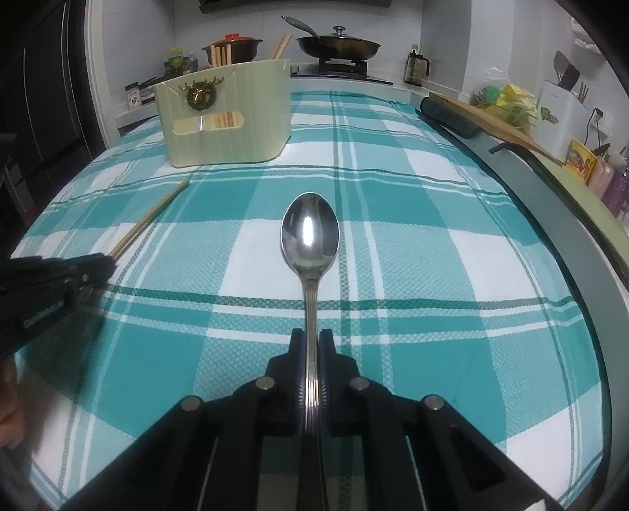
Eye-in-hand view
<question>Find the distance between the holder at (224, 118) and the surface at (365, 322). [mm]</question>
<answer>248 mm</answer>
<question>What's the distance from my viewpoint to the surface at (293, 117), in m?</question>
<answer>0.388 m</answer>
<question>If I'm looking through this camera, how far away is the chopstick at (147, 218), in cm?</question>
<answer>19.1 cm</answer>
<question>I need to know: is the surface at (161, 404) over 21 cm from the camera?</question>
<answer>nope</answer>
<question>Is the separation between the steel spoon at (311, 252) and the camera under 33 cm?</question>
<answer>yep</answer>
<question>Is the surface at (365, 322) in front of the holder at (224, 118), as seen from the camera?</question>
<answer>yep</answer>
